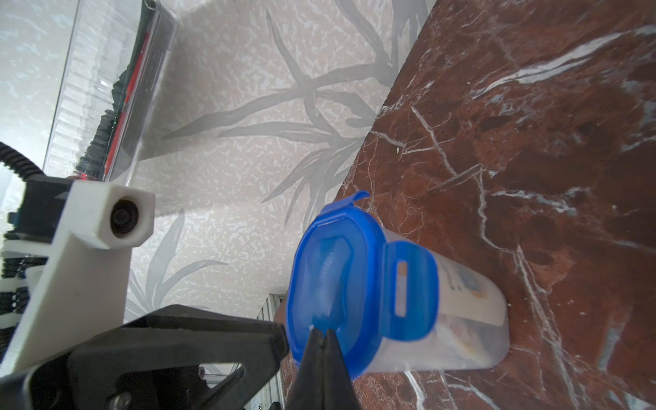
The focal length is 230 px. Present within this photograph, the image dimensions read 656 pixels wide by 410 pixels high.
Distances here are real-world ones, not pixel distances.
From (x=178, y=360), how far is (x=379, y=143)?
0.357 m

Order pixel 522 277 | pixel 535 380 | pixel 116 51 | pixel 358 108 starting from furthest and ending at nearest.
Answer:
1. pixel 358 108
2. pixel 116 51
3. pixel 522 277
4. pixel 535 380

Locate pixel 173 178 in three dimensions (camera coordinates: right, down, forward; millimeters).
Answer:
(-266, -47, 417)

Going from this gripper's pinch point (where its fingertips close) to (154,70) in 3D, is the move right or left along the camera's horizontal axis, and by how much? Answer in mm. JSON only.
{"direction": "left", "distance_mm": 229}

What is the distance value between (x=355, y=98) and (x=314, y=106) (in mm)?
84

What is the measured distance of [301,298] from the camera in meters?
0.141

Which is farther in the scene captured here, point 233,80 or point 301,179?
point 301,179

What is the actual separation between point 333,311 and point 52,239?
0.440 ft

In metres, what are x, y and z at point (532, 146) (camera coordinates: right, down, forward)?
(0.177, -0.046, 0.192)

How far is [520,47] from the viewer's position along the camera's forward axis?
8.90 inches

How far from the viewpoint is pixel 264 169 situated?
0.458 meters

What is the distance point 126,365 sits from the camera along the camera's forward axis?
9.4cm

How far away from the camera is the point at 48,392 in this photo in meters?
0.085

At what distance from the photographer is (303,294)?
14.0 centimetres

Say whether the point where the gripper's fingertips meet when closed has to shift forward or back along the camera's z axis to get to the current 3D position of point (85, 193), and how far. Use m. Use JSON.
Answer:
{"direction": "forward", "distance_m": 0.018}

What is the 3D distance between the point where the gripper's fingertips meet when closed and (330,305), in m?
0.025

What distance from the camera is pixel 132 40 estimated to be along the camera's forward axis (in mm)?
324

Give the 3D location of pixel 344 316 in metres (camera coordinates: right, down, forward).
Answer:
(0.012, 0.050, 0.111)

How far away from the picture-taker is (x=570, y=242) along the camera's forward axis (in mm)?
155

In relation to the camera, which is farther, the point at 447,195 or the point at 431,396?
the point at 447,195

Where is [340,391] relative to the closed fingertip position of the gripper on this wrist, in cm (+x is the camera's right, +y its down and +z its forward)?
(0.5, -0.3, -3.2)

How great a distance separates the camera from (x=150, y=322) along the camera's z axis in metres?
0.129

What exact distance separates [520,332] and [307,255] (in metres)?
0.160

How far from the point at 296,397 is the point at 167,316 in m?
0.105

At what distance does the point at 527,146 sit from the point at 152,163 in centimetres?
50.8

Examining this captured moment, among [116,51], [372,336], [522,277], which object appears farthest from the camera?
[116,51]
